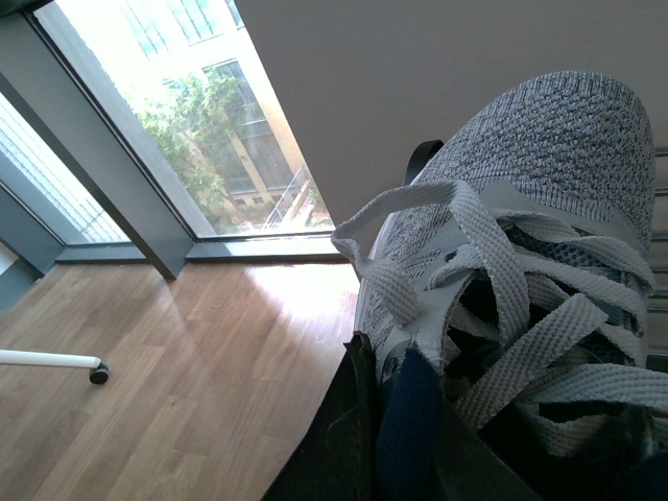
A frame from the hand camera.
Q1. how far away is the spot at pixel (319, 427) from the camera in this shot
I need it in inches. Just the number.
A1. 2.6

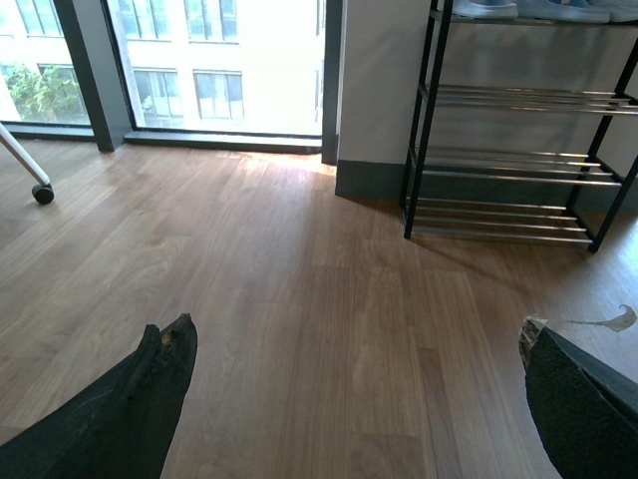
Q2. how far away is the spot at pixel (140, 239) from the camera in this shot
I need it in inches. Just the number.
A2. 42.2

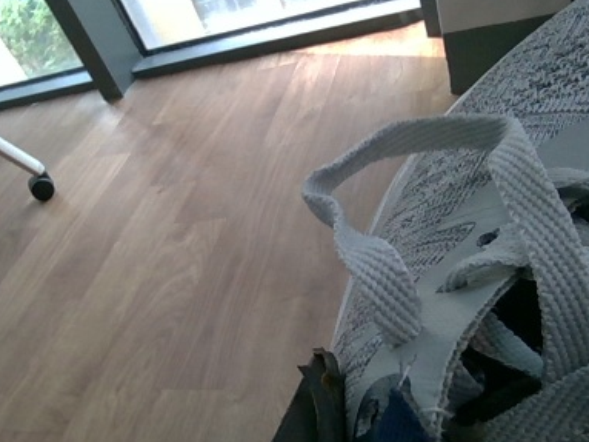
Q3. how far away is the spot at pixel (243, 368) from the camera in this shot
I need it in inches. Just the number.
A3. 29.8

